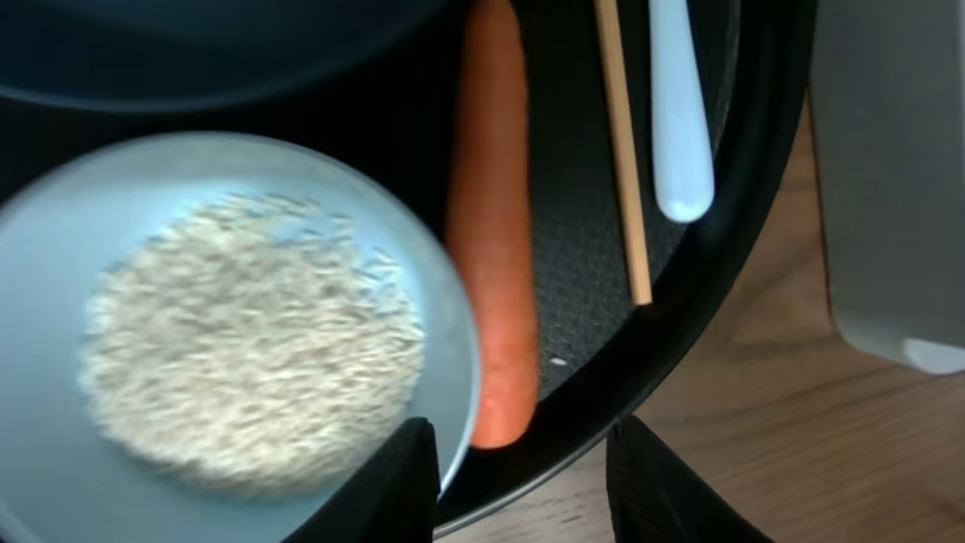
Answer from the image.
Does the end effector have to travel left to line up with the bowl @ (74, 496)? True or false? true
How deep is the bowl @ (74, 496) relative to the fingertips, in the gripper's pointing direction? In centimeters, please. 3.0 cm
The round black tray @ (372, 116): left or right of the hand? left
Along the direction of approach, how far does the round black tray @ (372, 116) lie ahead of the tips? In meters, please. 0.103 m
